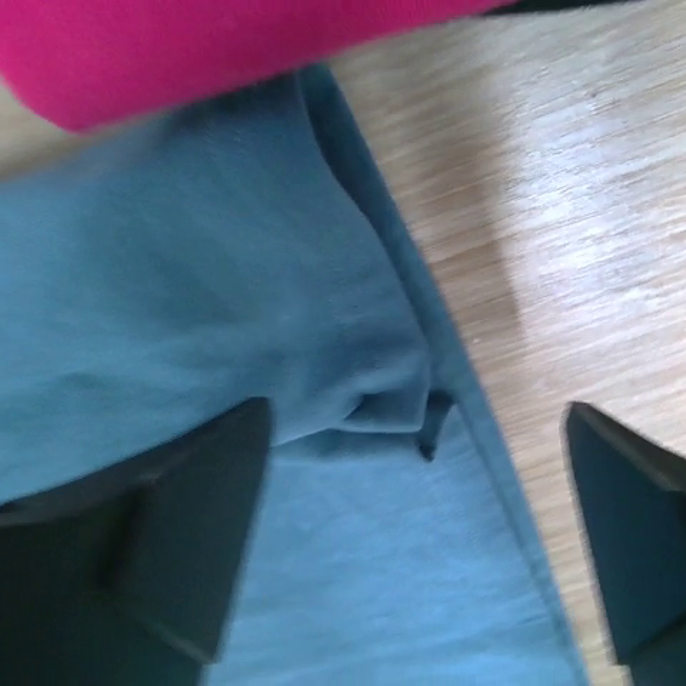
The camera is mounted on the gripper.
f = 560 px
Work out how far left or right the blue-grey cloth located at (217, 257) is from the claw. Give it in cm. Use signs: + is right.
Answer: -5.7
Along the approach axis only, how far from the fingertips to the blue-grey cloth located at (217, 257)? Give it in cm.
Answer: 3.8
